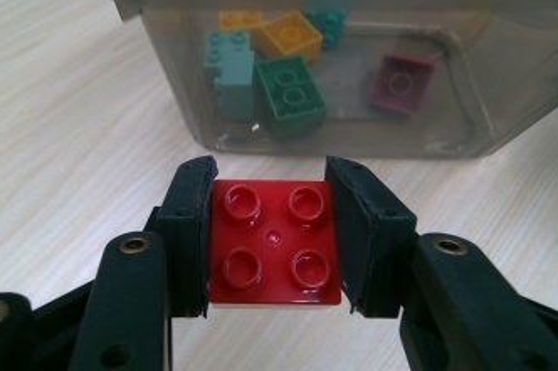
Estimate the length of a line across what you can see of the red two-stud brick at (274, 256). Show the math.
Actual size ≈ 3.2 cm
Opposite edges: (274, 302), (276, 181)
Apparent size = √((276 − 274)² + (302 − 181)²) = 121 px
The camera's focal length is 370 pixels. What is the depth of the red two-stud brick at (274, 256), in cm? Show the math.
Distance = focal length × actual size ÷ apparent size = 370 × 3.2 ÷ 121 = 9.8 cm
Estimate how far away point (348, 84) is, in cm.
16.5
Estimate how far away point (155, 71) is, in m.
0.28
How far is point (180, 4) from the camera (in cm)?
11.9
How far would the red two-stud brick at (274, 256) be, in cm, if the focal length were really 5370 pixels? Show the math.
Distance = focal length × actual size ÷ apparent size = 5370 × 3.2 ÷ 121 = 142.0 cm
